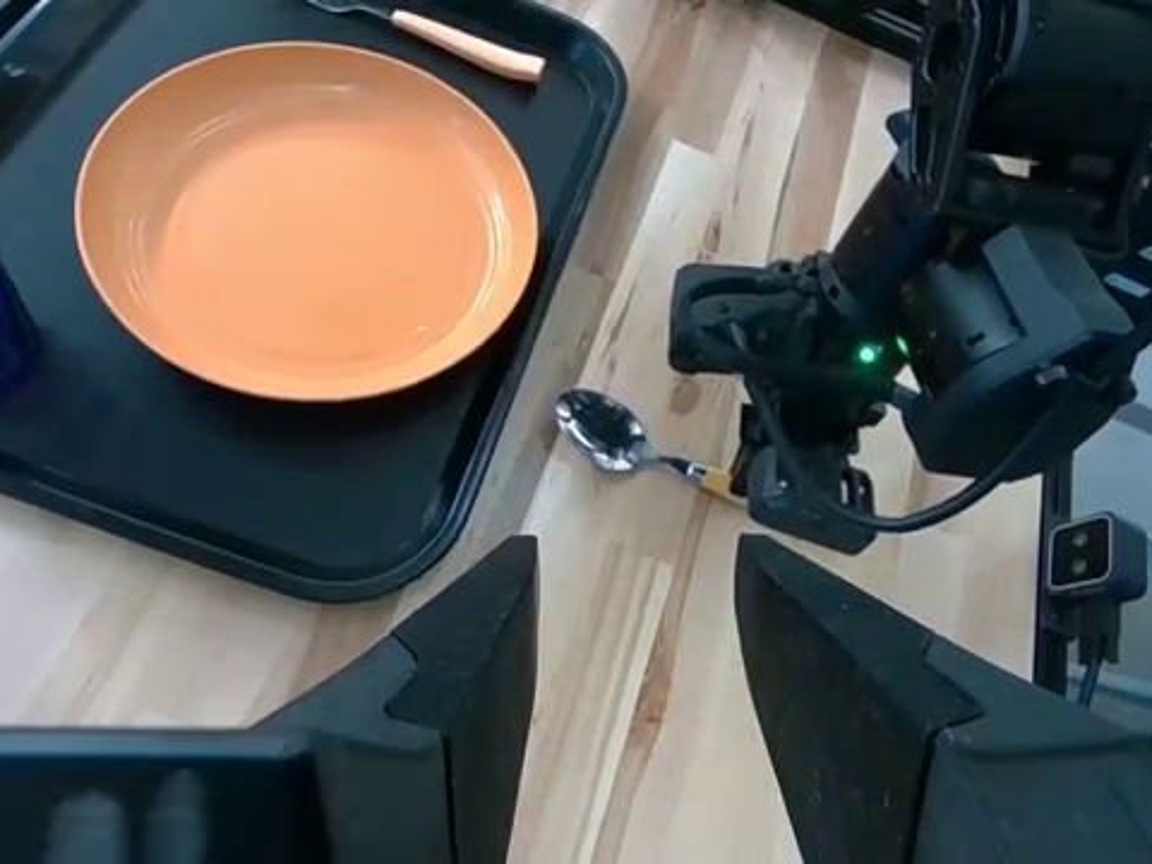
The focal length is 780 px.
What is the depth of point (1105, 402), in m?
0.269
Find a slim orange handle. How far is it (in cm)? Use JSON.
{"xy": [505, 61], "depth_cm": 55.2}
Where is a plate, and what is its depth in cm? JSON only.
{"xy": [308, 219], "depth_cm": 47.6}
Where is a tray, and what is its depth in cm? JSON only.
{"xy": [308, 495], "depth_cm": 41.3}
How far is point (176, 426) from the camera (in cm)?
41.3
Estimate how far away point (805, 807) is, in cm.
8.3
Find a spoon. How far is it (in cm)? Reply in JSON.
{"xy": [601, 428], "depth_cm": 46.6}
